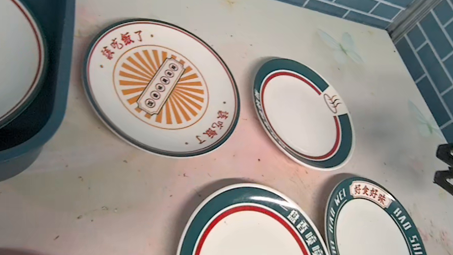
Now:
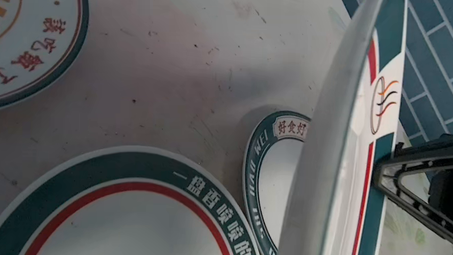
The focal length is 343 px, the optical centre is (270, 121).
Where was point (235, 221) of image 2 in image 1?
[317, 245]
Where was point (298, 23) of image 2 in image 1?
[377, 114]
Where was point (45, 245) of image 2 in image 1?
[212, 230]
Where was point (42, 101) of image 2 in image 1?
[213, 155]
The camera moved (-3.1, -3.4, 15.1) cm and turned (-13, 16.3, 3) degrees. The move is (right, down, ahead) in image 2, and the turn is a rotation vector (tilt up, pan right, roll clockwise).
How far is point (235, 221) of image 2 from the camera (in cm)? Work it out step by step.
In image 1: (317, 245)
Lens distortion: small, but non-square pixels can throw off triangulation
Depth by eye ≈ 27.9 cm
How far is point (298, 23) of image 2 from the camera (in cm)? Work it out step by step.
In image 1: (377, 114)
Lens distortion: small, but non-square pixels can throw off triangulation
Depth by eye ≈ 50.8 cm
